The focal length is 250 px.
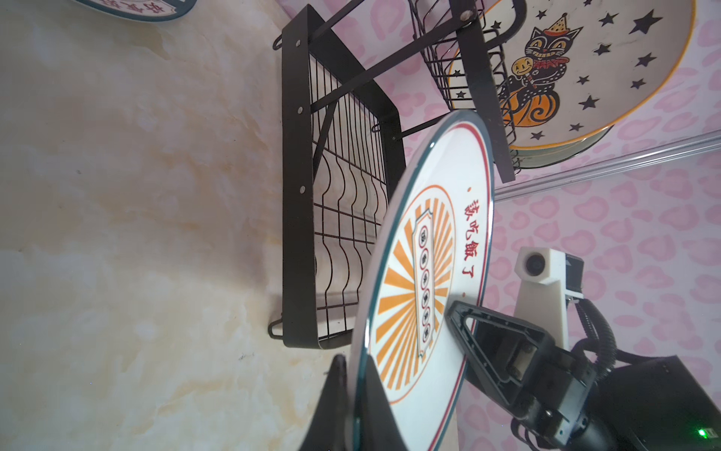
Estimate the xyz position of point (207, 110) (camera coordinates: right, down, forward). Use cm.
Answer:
(-15.3, -11.4, 26.9)

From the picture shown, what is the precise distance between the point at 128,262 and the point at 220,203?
9.1 cm

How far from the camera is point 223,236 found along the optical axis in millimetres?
257

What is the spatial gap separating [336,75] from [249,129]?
22.0cm

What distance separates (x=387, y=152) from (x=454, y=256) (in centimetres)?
39.2

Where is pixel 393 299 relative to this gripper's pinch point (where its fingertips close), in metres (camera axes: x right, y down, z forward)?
(0.022, -0.017, 0.030)

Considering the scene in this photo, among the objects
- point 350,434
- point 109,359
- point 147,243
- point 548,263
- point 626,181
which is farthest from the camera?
point 626,181

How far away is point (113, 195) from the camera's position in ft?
0.637

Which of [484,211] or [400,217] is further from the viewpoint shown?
[484,211]

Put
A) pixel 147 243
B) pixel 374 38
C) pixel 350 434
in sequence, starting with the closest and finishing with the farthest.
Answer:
pixel 350 434, pixel 147 243, pixel 374 38

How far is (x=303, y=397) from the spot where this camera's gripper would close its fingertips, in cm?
25.4

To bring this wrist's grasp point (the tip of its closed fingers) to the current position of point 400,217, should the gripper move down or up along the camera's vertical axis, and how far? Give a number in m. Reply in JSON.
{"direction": "up", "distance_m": 0.054}

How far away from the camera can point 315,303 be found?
0.786 feet

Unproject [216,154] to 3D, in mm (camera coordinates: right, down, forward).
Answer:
(-142, -70, 268)

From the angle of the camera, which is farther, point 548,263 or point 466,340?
point 548,263

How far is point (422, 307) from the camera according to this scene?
159 mm

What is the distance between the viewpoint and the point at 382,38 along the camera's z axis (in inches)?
18.48

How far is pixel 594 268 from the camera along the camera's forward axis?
2.189ft

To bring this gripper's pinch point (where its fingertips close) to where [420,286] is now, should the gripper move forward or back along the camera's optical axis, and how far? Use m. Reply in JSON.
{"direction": "forward", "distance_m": 0.058}

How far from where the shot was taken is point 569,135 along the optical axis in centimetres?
26.8

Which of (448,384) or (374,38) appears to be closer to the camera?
(448,384)

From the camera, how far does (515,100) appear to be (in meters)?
0.310

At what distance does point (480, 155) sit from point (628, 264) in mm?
776

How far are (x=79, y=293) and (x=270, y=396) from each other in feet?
0.613

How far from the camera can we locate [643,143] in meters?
0.640

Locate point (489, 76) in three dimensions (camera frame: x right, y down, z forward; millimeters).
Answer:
(106, -106, 191)

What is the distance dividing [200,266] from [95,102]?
0.144 m
